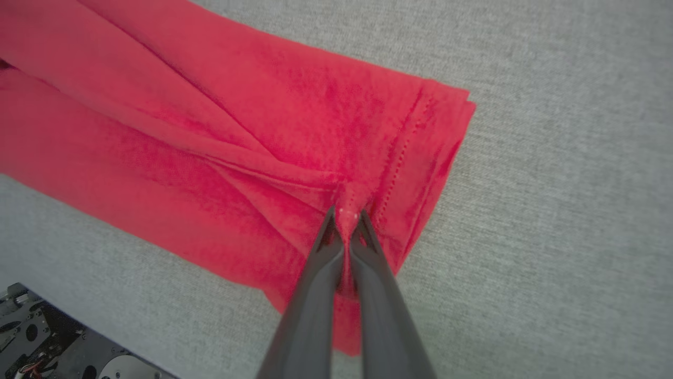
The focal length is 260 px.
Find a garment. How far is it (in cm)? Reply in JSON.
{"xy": [195, 127], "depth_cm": 12.4}
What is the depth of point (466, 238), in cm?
10.8
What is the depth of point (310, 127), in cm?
11.6
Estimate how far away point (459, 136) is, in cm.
10.2
